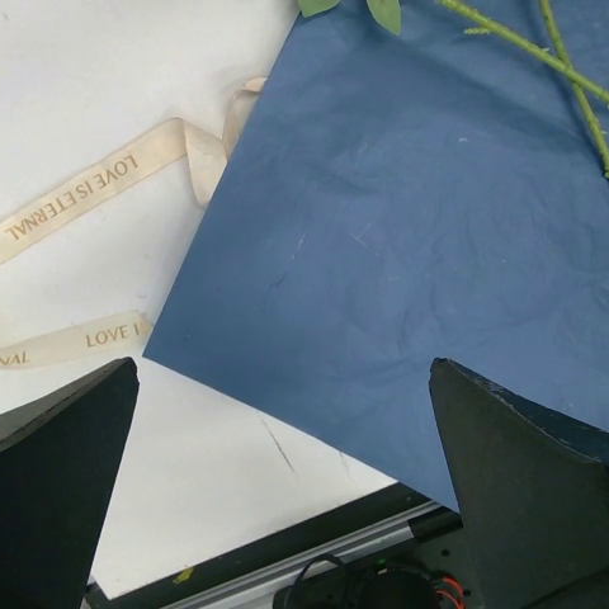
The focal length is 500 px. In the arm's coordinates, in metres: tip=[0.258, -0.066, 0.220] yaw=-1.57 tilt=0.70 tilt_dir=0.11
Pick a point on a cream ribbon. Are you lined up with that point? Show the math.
Cream ribbon: pixel (175, 138)
Where the gripper would land if lowered straight down: (307, 296)
Gap right in the picture ~ -0.089 m
Gap up in the picture ~ 0.106 m
Picture right, in the arm's axes = (cos(yaw), sin(yaw)) = (cos(-1.57), sin(-1.57)) = (0.001, -1.000)
Picture up, in the arm's axes = (-sin(yaw), cos(yaw)) = (1.000, 0.001)
Move = gap right * picture right + gap up * picture up = -0.089 * (0.001, -1.000) + 0.106 * (1.000, 0.001) = (0.106, 0.089) m
Target = tip + move = (0.258, -0.066) + (0.106, 0.089) = (0.364, 0.023) m
Length of the move = sqrt(0.106**2 + 0.089**2) = 0.138 m
Lined up (within 0.02 m)? 0.138 >= 0.02, so no
